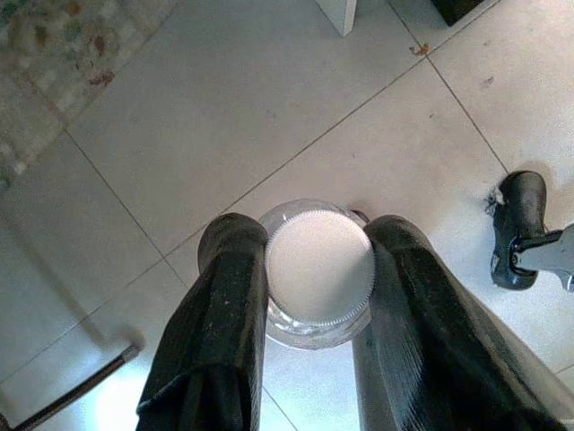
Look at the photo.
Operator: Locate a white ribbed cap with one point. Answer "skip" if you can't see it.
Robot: (320,270)
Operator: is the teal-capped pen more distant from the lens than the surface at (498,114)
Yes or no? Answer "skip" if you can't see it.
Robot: skip
